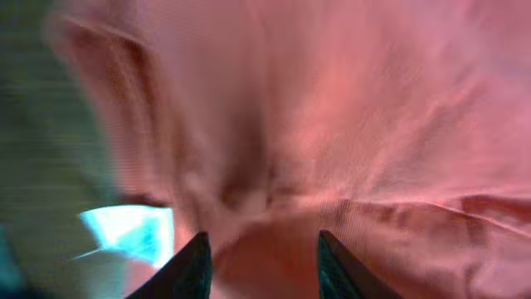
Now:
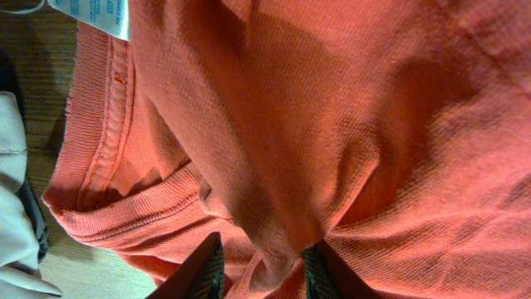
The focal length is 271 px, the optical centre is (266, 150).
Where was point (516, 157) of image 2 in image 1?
out of view
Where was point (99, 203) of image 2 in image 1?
out of view
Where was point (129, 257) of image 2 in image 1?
out of view
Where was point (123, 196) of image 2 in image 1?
out of view
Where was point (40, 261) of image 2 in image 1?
out of view
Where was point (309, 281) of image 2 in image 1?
on the gripper
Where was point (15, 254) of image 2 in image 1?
out of view
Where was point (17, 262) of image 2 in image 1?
out of view
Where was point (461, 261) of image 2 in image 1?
out of view
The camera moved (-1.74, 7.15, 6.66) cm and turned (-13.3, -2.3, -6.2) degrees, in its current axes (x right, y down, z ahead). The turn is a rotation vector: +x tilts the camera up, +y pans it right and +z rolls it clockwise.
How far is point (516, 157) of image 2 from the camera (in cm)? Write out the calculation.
In image 1: out of view, so can't triangulate
Depth ≈ 8.2 cm
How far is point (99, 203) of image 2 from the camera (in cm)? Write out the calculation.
In image 1: out of view, so can't triangulate
Depth ≈ 12.9 cm
